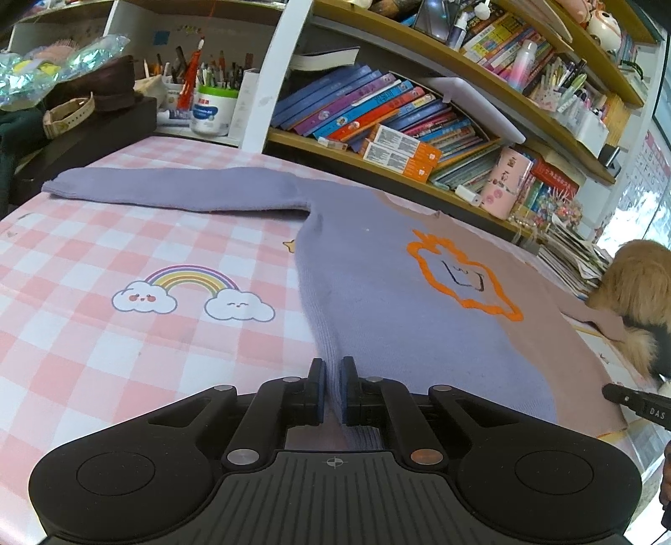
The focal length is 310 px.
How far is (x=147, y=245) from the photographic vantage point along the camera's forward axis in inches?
8.22

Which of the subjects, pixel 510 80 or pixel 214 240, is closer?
pixel 214 240

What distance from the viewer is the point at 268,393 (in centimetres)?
8.8

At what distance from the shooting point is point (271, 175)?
0.375 m

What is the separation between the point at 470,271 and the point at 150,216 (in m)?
0.361

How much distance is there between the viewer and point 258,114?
0.475 metres

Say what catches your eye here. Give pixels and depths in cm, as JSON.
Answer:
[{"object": "pink checked tablecloth", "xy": [126, 336], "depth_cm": 14.1}]

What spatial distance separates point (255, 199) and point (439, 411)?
11.32 inches

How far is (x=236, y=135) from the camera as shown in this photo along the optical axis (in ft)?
1.816

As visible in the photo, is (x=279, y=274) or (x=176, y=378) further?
(x=279, y=274)

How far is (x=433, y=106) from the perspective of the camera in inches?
22.36

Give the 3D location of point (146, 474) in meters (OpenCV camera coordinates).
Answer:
(-0.039, 0.038, 0.047)

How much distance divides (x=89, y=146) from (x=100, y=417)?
1.274 ft

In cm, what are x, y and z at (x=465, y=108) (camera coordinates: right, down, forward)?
(27.8, -38.8, 54.9)

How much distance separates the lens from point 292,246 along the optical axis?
28.0 cm

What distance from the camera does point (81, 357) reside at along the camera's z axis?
11.8 centimetres

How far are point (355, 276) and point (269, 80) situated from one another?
412mm

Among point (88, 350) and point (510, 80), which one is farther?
point (510, 80)
